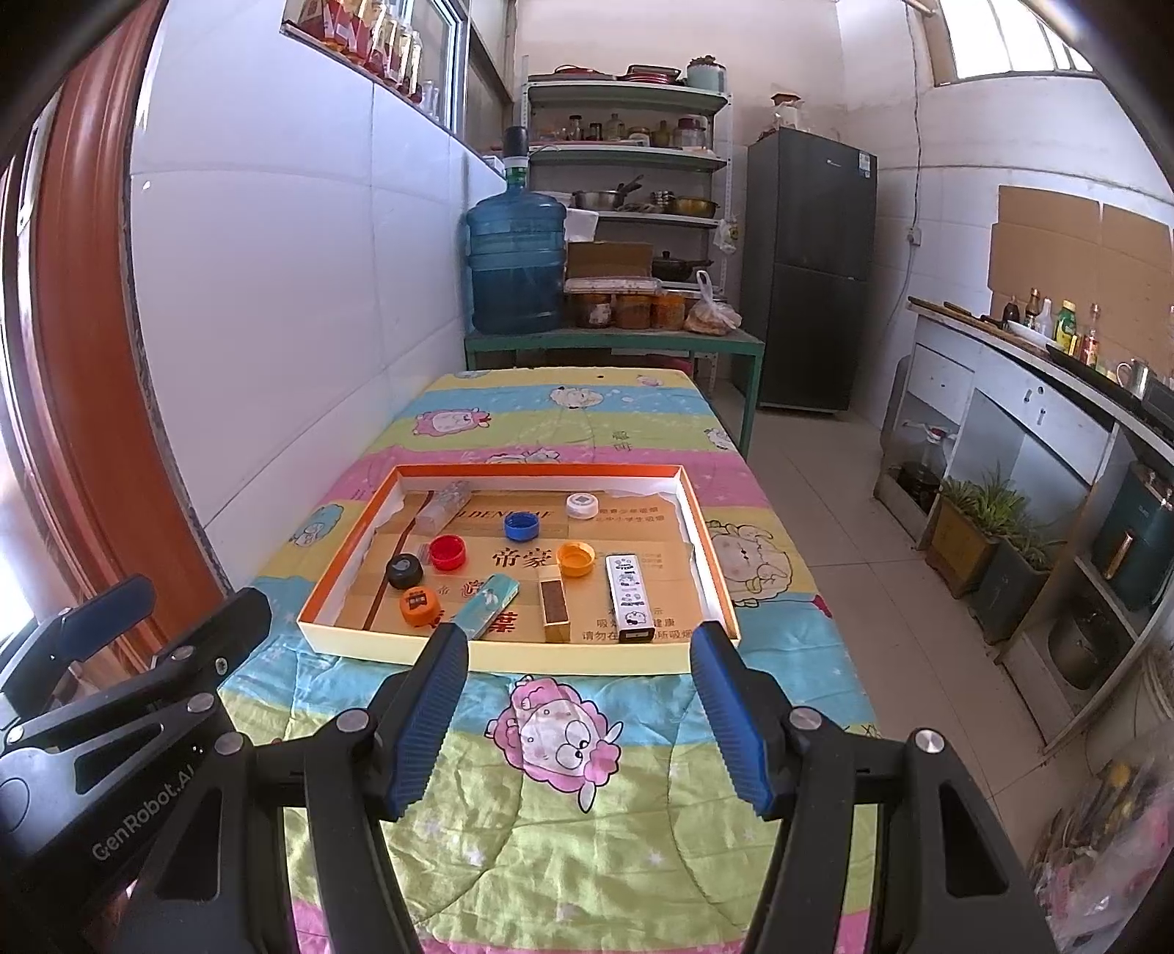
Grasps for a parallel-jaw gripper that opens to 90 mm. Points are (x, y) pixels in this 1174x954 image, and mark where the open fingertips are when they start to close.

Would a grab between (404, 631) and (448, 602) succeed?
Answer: Yes

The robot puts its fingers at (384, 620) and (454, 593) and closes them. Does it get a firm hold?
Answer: Yes

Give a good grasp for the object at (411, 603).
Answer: [[390, 621], [453, 601]]

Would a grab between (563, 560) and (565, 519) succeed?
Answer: No

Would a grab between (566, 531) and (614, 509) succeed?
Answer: No

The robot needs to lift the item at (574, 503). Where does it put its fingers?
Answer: [[557, 523], [605, 503]]

